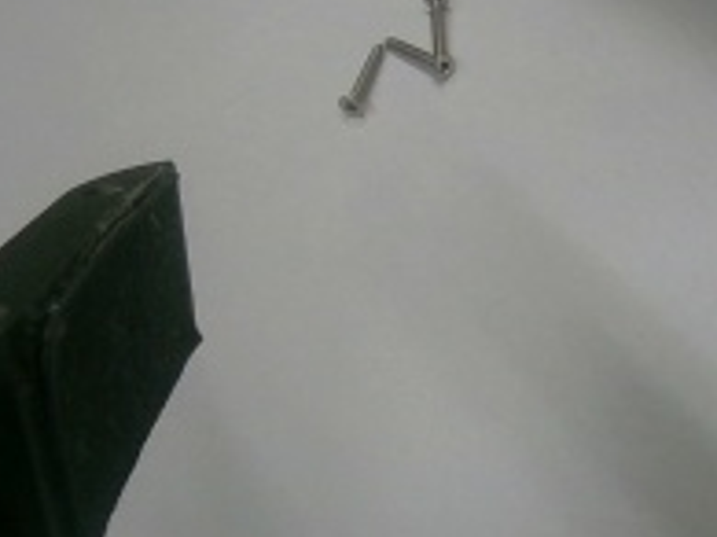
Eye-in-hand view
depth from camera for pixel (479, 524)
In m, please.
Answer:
0.145 m, roughly.
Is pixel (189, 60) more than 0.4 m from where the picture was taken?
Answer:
No.
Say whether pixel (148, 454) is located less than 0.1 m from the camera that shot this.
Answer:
No.
